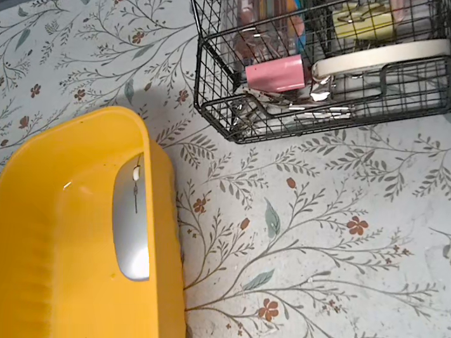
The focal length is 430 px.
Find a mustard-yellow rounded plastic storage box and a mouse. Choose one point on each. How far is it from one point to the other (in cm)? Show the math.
Mustard-yellow rounded plastic storage box: pixel (87, 328), depth ≈ 37.7 cm
Mouse: pixel (130, 217), depth ≈ 36.9 cm
Gap in the image plane ≈ 10.1 cm
Depth gap = 37.7 - 36.9 = 0.8 cm
Distance = sqrt(gap in the image plane^2 + depth gap^2) = sqrt(10.1^2 + 0.8^2) = 10.1 cm
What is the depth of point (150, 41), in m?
0.49
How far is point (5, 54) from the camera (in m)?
0.58
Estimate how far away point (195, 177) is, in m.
0.40
